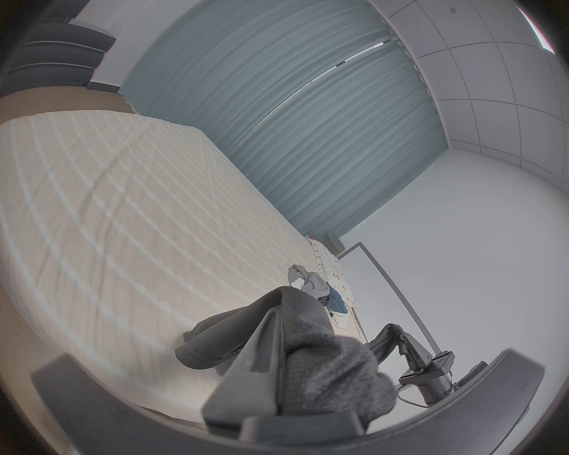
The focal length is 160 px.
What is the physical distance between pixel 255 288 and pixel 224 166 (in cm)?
91.1

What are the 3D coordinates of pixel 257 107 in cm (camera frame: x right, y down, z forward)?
(-26.2, -113.8, 129.3)

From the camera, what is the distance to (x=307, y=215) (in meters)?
1.899

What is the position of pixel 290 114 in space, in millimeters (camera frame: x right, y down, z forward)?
(58, -1096, 1349)

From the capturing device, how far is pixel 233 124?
4.417 ft

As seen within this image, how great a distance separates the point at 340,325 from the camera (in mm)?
821

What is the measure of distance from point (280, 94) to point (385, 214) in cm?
179.7

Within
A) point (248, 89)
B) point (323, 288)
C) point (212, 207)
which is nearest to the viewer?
point (212, 207)

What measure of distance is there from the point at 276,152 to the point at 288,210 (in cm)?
65.9

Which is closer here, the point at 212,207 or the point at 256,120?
the point at 212,207

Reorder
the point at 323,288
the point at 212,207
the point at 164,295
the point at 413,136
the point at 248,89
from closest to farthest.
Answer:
the point at 164,295, the point at 212,207, the point at 323,288, the point at 248,89, the point at 413,136

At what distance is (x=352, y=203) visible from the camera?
188.0 cm

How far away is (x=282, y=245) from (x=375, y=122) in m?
1.678

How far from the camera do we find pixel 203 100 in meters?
1.195

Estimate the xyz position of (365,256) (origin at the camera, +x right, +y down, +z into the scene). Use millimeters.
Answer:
(868, 309, 1575)

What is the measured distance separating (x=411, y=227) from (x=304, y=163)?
4.361 ft

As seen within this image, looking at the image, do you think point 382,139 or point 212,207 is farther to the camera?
point 382,139

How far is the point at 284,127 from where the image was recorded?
1408mm

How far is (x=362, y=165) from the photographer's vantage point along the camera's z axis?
1.648m

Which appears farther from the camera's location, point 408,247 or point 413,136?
point 413,136

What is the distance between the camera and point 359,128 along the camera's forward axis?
1.443 meters

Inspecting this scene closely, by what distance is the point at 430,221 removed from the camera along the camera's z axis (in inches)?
49.41

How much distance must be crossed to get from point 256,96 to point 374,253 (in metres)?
1.974
